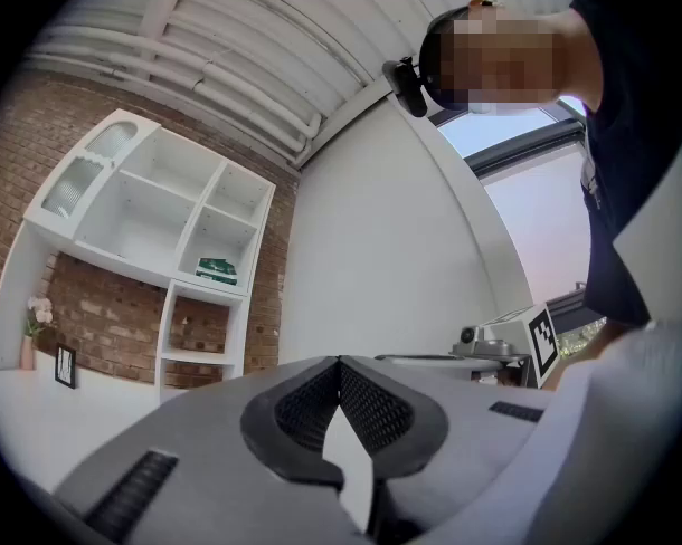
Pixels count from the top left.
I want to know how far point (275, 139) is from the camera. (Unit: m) roughly 1.186m
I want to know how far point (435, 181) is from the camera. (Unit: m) roughly 0.611m
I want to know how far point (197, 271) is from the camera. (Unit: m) roughly 0.521m
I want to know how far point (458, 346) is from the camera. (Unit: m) roughly 0.163m
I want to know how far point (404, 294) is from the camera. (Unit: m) roughly 0.583m
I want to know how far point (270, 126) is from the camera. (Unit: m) roughly 1.038m
